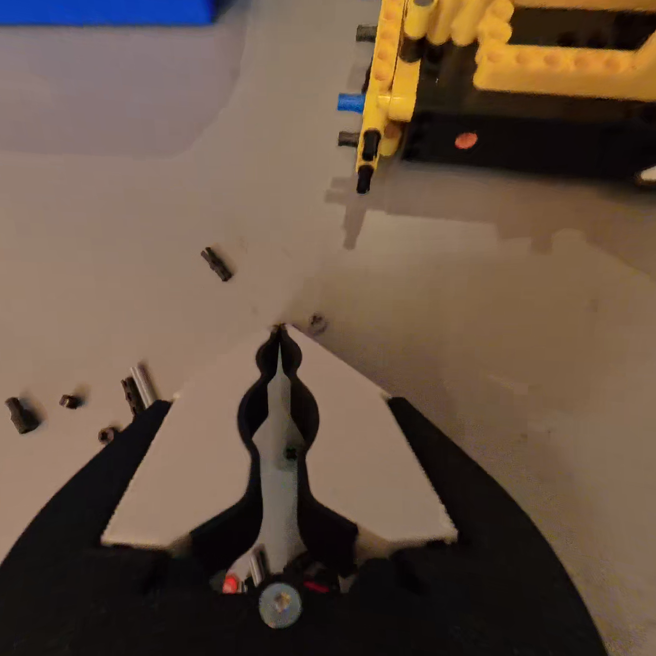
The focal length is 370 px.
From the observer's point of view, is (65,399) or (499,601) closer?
(499,601)

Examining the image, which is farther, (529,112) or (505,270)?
(505,270)

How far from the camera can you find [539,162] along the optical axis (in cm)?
15.3

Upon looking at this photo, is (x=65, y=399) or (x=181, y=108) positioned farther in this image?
(x=181, y=108)

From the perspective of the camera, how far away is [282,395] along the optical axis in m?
0.150

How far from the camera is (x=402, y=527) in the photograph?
0.065 m

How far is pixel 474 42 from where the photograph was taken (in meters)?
0.141

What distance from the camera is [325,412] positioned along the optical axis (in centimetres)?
9.1

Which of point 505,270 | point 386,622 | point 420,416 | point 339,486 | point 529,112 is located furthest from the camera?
point 505,270

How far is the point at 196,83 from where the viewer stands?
6.97 inches

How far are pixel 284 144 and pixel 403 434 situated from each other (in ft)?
0.454

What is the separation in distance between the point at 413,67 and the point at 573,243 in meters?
0.088

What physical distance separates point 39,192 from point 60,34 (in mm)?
80

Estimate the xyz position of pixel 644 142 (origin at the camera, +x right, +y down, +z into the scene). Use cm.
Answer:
(9.7, -5.6, 13.8)

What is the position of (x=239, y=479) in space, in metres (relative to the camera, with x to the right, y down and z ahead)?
(-0.018, 0.031, 0.070)

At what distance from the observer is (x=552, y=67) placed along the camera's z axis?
12.8 centimetres

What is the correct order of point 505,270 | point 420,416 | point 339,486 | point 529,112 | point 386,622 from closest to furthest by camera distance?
point 386,622 < point 339,486 < point 420,416 < point 529,112 < point 505,270

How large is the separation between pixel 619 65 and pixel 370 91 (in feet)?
0.228

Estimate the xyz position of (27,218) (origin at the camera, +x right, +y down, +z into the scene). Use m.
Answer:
(-0.142, -0.050, 0.165)

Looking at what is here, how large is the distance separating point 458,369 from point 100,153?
0.185 meters

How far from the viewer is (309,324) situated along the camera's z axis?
6.06 inches

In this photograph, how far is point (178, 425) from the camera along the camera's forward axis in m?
0.082

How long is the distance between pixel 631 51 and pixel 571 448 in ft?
0.427
